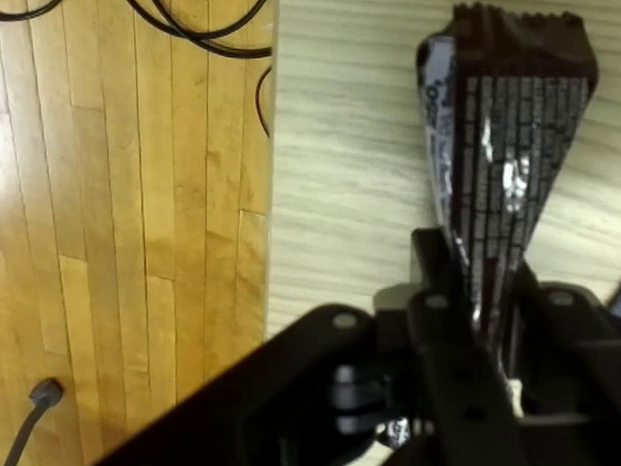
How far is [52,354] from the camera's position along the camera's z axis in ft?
4.812

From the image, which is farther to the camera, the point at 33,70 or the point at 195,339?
the point at 195,339

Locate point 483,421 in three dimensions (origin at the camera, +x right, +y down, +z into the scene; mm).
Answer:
(23, 24, 85)

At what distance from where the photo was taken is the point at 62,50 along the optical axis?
1063 mm

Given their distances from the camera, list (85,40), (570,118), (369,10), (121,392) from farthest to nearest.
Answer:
(121,392) → (85,40) → (369,10) → (570,118)

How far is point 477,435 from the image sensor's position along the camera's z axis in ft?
0.271

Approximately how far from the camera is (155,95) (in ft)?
3.468

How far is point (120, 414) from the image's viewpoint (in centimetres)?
150.5

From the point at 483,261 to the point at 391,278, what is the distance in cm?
6.4

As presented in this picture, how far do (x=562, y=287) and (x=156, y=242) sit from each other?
1141 mm

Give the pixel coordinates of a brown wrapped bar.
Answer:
[511,147]

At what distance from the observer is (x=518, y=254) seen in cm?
13.4

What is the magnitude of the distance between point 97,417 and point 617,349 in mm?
1576

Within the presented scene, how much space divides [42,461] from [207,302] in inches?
29.93

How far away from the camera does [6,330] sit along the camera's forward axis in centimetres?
146.8

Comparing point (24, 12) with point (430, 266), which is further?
point (24, 12)

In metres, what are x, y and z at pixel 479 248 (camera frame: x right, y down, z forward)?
(0.035, 0.003, 0.134)

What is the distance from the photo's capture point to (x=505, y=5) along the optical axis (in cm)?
14.9
